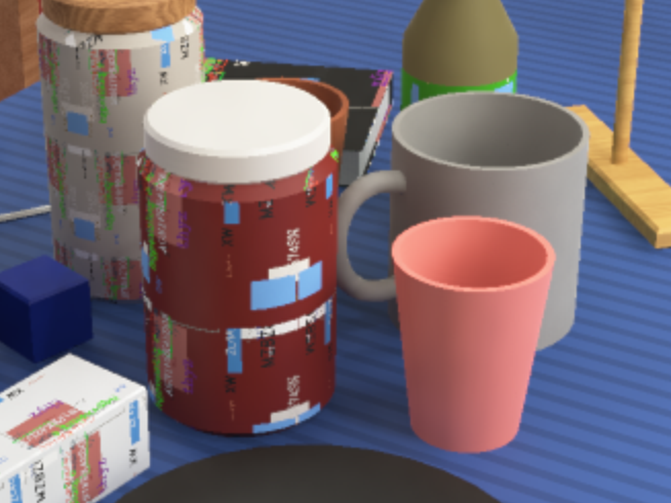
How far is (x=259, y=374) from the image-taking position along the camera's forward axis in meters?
0.726

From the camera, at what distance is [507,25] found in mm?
867

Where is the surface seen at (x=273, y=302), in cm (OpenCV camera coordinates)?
(-2.5, 2.1, 71.2)

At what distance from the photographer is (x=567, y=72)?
1.110m

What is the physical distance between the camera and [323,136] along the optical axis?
704 millimetres

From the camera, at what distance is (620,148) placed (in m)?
0.956

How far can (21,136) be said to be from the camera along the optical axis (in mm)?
1020

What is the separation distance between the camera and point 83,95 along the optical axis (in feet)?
2.599

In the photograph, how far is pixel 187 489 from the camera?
688 millimetres

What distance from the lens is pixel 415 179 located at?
78.2 cm
